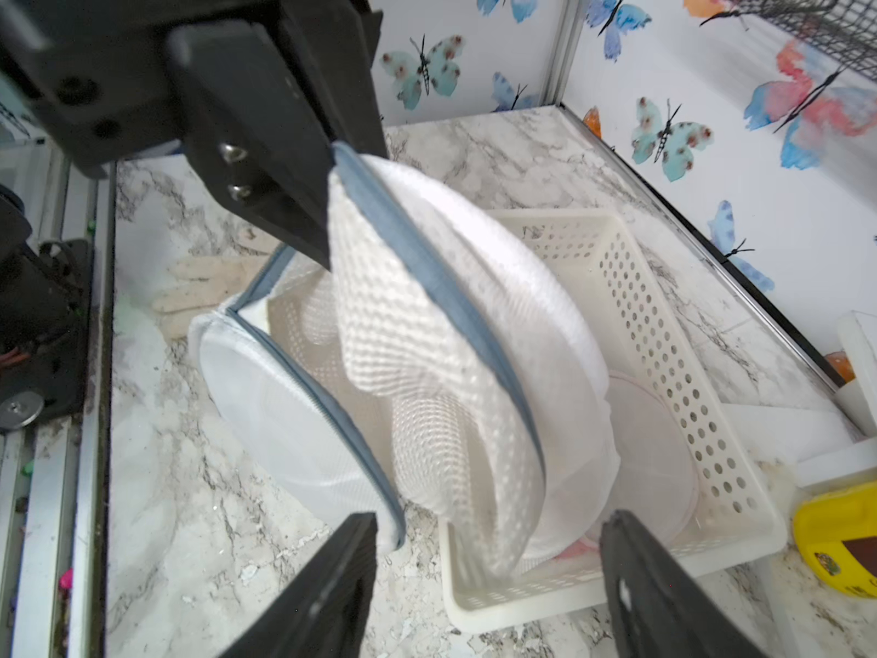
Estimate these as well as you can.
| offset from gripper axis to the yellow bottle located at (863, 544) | 0.28 m to the right; 0.17 m down |
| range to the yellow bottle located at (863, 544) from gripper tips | 0.35 m |
